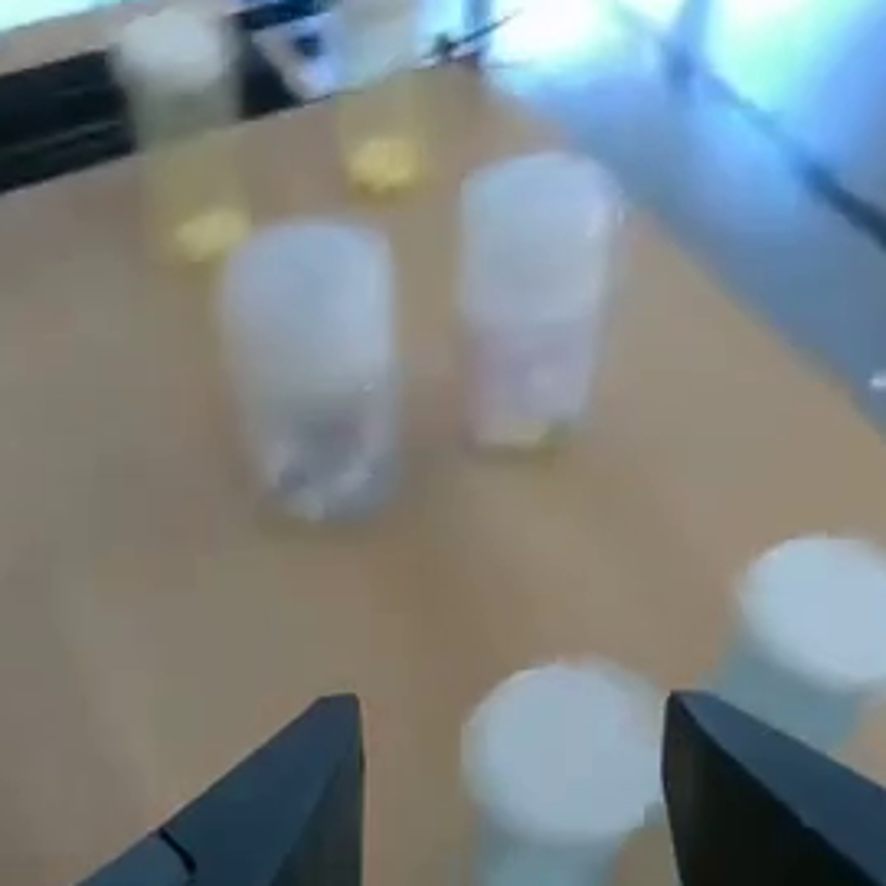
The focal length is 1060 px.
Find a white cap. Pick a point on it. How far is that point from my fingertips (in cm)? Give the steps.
Where the fingertips would meet: pixel (532, 732), depth ≈ 10.9 cm
White cap: pixel (563, 730), depth ≈ 14.3 cm
Ahead = object depth − fingertip depth = 14.3 − 10.9 = 3.4 cm
Right of the fingertips ≈ 0.8 cm
Down from the fingertips ≈ 0.6 cm
Straight-line distance = √(ahead² + right² + down²) = √(3.4² + 0.8² + 0.6²) = 3.5 cm
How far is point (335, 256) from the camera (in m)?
0.206
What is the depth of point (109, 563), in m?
0.236
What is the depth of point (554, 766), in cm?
14.1
